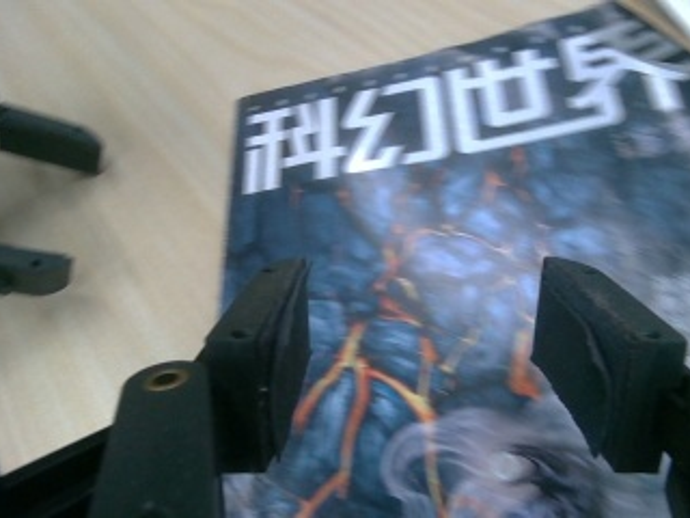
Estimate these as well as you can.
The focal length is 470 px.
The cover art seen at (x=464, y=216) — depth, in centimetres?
It's roughly 16.2 centimetres from the lens.
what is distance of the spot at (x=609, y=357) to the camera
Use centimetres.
I'd say 7.1 centimetres.
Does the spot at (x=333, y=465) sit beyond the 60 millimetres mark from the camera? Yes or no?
Yes
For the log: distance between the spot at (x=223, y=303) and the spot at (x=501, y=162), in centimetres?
approx 11.9 centimetres
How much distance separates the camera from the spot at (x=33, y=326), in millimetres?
About 215 millimetres from the camera.
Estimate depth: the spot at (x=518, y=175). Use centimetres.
That's 16.2 centimetres.
